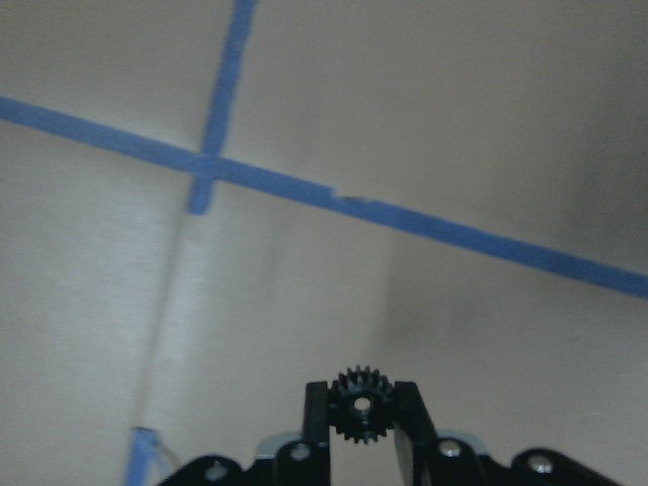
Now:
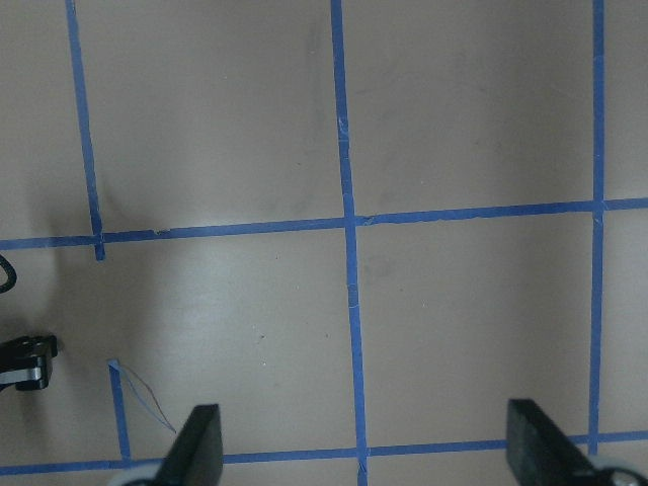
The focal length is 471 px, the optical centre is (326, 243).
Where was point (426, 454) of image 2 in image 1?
out of view
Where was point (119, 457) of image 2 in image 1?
out of view
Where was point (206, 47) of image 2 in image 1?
out of view
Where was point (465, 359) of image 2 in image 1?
out of view
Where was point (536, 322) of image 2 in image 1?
out of view
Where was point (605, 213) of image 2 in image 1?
out of view
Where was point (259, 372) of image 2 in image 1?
out of view
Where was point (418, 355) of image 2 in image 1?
out of view
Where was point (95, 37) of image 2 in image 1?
out of view
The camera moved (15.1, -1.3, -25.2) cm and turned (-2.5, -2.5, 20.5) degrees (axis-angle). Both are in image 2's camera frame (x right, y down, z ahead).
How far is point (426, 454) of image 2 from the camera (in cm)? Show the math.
Match in image 1: out of view, so can't triangulate
Depth ≈ 48.8 cm
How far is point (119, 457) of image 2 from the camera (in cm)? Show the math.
Match in image 1: out of view, so can't triangulate
Depth ≈ 49.3 cm
